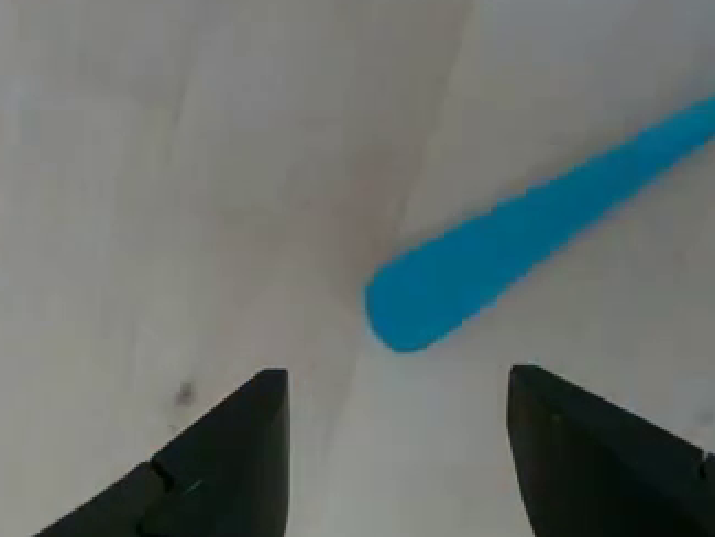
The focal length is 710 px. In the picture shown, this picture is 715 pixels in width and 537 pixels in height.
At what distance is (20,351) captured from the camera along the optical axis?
15.0cm

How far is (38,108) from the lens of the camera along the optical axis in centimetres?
13.5

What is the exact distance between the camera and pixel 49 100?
13.4 centimetres

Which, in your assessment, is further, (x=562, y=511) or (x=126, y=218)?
(x=126, y=218)

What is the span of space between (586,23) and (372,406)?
0.265 ft

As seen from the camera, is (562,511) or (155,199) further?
(155,199)

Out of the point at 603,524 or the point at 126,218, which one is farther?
the point at 126,218

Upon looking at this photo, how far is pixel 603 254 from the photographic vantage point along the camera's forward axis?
0.13 m

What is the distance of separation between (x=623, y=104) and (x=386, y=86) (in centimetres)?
4.1

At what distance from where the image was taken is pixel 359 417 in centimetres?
14.6

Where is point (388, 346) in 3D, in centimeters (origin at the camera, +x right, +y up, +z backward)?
(0.6, -1.5, -14.1)

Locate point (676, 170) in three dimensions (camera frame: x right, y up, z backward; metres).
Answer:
(0.055, 0.017, -0.126)

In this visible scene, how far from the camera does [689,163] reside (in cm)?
12.5

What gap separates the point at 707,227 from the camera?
128 mm

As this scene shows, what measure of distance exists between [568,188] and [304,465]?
7.7cm

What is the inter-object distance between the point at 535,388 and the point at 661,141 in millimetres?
55

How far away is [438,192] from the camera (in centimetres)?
13.1

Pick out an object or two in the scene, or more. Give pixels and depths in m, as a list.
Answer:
- slim blue plastic utensil handle (619, 183): 0.127 m
